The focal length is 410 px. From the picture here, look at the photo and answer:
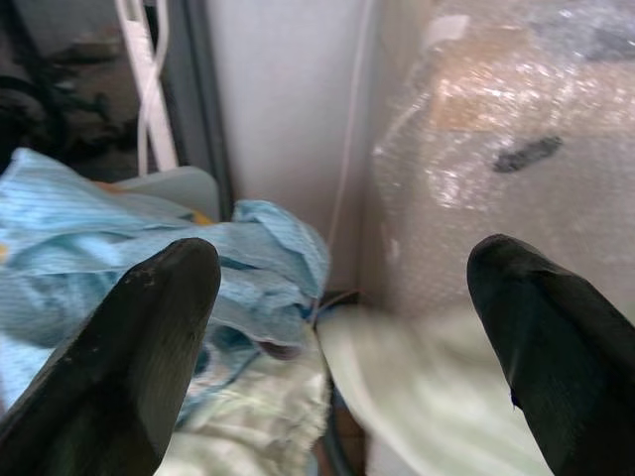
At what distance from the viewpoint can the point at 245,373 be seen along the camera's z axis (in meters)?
0.322

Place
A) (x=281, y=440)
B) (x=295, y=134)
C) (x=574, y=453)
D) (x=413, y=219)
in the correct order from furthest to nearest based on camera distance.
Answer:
1. (x=295, y=134)
2. (x=413, y=219)
3. (x=281, y=440)
4. (x=574, y=453)

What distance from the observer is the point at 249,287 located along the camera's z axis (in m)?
0.333

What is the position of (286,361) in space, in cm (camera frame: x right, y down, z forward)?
(-3.0, 10.7, 34.5)

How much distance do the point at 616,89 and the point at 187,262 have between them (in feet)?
1.205

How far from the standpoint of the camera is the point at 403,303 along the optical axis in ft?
1.501

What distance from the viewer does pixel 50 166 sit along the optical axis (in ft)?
1.128

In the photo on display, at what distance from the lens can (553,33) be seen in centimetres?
32.6

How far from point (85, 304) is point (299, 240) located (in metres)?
0.188

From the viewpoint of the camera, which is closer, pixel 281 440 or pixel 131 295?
pixel 131 295

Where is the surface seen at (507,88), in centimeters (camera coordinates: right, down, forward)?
(14.9, -11.9, 32.3)

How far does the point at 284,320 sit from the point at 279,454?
10.6 cm

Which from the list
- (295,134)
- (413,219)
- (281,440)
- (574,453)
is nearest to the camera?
(574,453)

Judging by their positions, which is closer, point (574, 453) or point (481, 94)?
point (574, 453)

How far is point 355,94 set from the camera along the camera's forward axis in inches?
34.41

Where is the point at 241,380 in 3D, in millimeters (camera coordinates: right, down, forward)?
(-63, 114, 317)

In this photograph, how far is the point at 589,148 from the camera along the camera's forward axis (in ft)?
1.090

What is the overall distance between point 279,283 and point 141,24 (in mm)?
746

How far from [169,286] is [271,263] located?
303mm

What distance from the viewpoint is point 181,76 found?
2.660ft

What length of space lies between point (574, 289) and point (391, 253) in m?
0.381

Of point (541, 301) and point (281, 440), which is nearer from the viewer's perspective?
point (541, 301)

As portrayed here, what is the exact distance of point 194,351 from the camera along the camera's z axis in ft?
0.303
